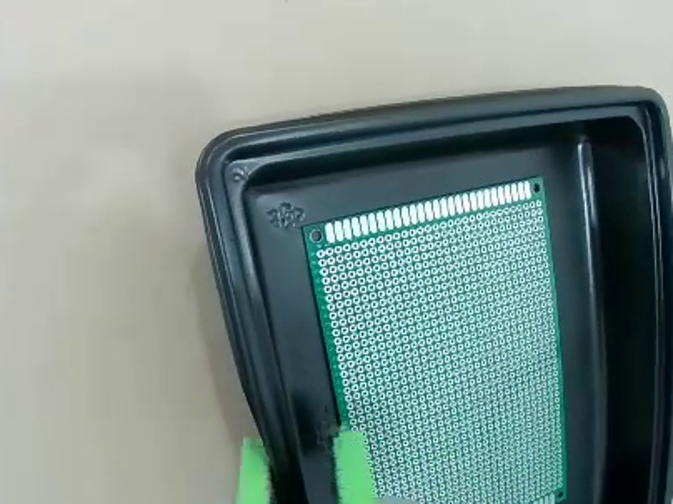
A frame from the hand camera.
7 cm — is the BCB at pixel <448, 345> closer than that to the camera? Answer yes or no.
no
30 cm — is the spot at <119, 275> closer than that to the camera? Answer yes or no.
yes
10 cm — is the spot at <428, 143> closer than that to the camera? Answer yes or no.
no
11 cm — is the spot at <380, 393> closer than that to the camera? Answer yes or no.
no
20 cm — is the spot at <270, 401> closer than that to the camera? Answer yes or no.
yes
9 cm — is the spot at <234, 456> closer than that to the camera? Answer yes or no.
no
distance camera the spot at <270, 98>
15.3 cm
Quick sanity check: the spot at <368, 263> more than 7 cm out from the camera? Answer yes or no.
yes
